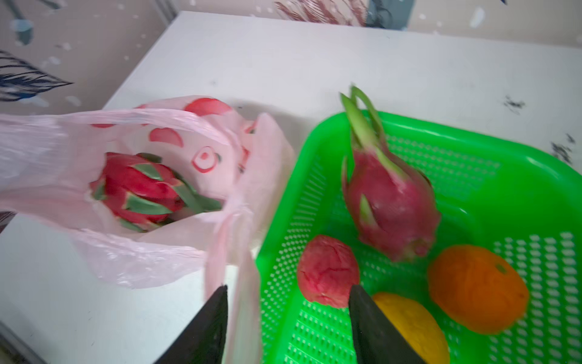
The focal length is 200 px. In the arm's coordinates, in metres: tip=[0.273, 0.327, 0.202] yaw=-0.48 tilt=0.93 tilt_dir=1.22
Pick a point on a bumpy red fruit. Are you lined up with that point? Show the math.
Bumpy red fruit: at (328, 271)
Spot straight below the gripper: (311, 291)
Offset right in the picture ≈ 0.018 m
Offset up in the picture ≈ 0.017 m
Picture right, in the arm's axes = (cos(yaw), sin(yaw)) = (cos(-0.48), sin(-0.48)) = (0.887, -0.462)
Picture up, in the arm's axes = (-sin(yaw), cos(yaw)) = (0.462, 0.887)
Move = offset right × picture right + offset up × picture up = 0.018 × (0.887, -0.462) + 0.017 × (0.462, 0.887) = (0.024, 0.007) m
New position = tip + move = (0.273, 0.327) + (0.024, 0.007) = (0.297, 0.334) m
Length of the move = √(0.024² + 0.007²) = 0.025 m
Lined up (within 0.02 m)? 0.025 ≥ 0.02, so no
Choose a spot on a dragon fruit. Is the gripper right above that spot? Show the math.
Dragon fruit: at (389, 193)
Spot straight below the gripper: (311, 291)
Offset right in the picture ≈ 0.082 m
Offset up in the picture ≈ 0.082 m
Picture right, in the arm's axes = (cos(yaw), sin(yaw)) = (cos(-0.48), sin(-0.48)) = (0.887, -0.462)
Picture up, in the arm's axes = (-sin(yaw), cos(yaw)) = (0.462, 0.887)
Move = offset right × picture right + offset up × picture up = 0.082 × (0.887, -0.462) + 0.082 × (0.462, 0.887) = (0.111, 0.035) m
New position = tip + move = (0.273, 0.327) + (0.111, 0.035) = (0.384, 0.362) m
Length of the move = √(0.111² + 0.035²) = 0.116 m
Lined up (within 0.02 m)? 0.116 ≥ 0.02, so no
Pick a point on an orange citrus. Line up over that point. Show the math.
Orange citrus: at (477, 288)
Spot straight below the gripper: (311, 291)
Offset right in the picture ≈ 0.152 m
Offset up in the picture ≈ 0.003 m
Picture right, in the arm's axes = (cos(yaw), sin(yaw)) = (cos(-0.48), sin(-0.48)) = (0.887, -0.462)
Picture up, in the arm's axes = (-sin(yaw), cos(yaw)) = (0.462, 0.887)
Move = offset right × picture right + offset up × picture up = 0.152 × (0.887, -0.462) + 0.003 × (0.462, 0.887) = (0.136, -0.068) m
New position = tip + move = (0.273, 0.327) + (0.136, -0.068) = (0.409, 0.259) m
Length of the move = √(0.136² + (-0.068)²) = 0.152 m
Lined up before moving (within 0.02 m)? 0.152 ≥ 0.02, so no
